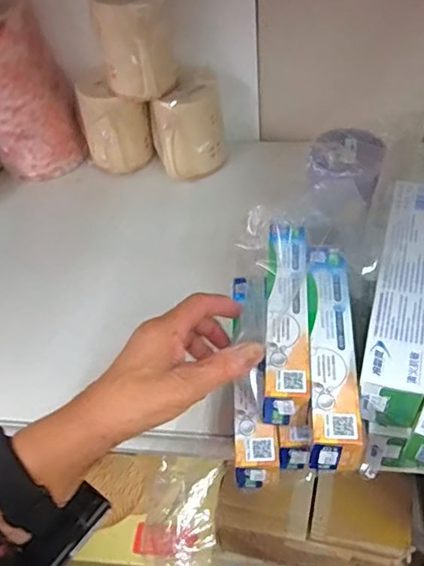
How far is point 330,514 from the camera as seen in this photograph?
709mm

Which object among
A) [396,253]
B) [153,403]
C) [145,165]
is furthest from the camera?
[145,165]

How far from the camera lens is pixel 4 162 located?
0.702m

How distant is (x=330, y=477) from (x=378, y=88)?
53.2 cm

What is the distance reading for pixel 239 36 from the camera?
2.135 feet

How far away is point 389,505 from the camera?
2.259ft

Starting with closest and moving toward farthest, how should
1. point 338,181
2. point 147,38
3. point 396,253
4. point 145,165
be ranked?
1. point 396,253
2. point 338,181
3. point 147,38
4. point 145,165

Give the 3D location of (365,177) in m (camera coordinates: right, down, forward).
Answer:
(0.139, -0.095, 0.468)

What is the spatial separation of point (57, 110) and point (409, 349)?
525 mm

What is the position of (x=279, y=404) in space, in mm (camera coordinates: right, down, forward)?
(50, 90, 382)

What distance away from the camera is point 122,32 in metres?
0.549

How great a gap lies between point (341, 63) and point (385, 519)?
602 mm

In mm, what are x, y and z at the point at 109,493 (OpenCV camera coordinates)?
(-149, 307, 769)

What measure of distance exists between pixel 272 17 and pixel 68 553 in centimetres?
60.0

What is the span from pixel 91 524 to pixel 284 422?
154 mm

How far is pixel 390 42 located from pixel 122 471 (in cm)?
68.6

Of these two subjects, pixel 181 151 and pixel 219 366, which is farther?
pixel 181 151

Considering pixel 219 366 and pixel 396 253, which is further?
pixel 396 253

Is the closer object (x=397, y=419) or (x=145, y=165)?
(x=397, y=419)

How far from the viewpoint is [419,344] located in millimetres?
370

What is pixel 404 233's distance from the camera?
443mm

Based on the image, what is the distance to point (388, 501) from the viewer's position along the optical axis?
2.267 ft

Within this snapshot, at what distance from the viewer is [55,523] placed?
346 millimetres
